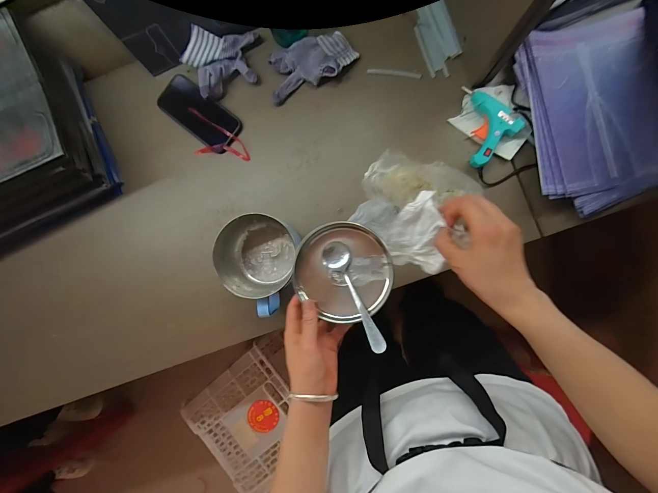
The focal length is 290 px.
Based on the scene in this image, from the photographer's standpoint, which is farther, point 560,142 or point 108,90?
point 108,90

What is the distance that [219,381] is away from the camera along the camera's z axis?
844mm

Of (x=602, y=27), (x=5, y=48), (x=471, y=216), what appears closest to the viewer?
(x=471, y=216)

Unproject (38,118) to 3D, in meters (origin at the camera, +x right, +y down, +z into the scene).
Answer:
(-0.462, -0.204, 0.457)

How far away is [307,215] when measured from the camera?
0.54 meters

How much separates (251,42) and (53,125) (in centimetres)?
36.5

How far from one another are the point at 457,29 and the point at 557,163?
0.29 metres

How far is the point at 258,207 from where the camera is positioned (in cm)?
56.1

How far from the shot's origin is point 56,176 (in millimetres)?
490

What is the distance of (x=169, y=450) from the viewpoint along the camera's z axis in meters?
1.73

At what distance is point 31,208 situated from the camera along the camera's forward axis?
0.55m

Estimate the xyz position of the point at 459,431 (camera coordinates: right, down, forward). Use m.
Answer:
(0.144, 0.204, 0.317)

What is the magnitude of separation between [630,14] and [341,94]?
52.7 cm

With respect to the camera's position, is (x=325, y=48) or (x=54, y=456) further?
(x=54, y=456)

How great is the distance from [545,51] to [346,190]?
0.42 meters

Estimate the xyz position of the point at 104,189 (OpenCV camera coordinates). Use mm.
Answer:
(-434, -111, 556)

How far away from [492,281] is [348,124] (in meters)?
0.40

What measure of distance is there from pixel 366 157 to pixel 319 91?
0.16 meters

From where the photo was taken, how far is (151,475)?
1.72 meters

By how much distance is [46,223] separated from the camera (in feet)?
1.98

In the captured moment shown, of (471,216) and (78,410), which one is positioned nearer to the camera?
(471,216)

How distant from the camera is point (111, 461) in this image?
1.60 meters

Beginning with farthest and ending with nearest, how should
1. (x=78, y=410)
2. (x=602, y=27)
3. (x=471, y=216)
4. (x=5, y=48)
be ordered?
(x=78, y=410) → (x=602, y=27) → (x=5, y=48) → (x=471, y=216)
